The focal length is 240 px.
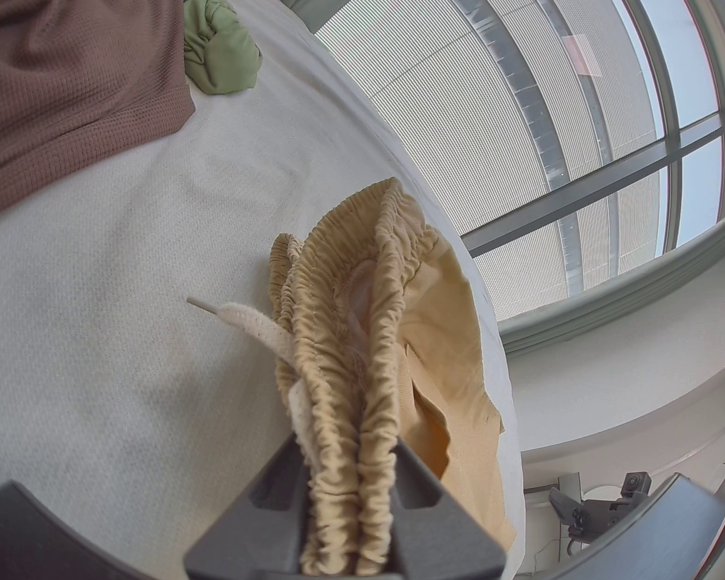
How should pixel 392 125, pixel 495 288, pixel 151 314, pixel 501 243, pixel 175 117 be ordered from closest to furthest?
pixel 151 314 → pixel 175 117 → pixel 392 125 → pixel 501 243 → pixel 495 288

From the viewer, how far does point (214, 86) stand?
0.133 metres

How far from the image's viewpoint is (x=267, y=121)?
0.601ft

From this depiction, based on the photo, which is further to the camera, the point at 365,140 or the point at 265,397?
the point at 365,140

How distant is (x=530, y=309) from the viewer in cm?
162.8

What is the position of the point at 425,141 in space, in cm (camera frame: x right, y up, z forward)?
(32.1, 71.9, 105.9)

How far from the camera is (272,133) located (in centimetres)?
18.3

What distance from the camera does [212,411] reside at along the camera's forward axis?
0.080 metres

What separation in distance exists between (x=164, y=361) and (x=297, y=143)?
0.725ft

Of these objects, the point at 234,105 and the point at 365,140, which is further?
the point at 365,140

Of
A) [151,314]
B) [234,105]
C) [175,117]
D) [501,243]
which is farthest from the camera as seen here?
[501,243]

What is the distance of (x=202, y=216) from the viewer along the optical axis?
0.352 feet

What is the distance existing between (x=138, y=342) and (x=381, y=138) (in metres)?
0.659

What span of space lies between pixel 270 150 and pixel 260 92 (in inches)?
3.77

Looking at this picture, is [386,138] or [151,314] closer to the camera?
[151,314]

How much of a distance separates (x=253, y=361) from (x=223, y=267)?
49 mm

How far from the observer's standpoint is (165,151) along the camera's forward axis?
96 mm

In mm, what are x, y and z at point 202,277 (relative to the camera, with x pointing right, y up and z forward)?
(-74, 6, 98)

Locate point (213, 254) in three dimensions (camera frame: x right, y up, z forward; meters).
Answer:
(-0.074, 0.018, 0.107)

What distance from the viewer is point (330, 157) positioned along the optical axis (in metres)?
0.255

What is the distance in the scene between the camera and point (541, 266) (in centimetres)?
137.6

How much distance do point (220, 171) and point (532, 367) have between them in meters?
2.251

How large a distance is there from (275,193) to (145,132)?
9.4 cm
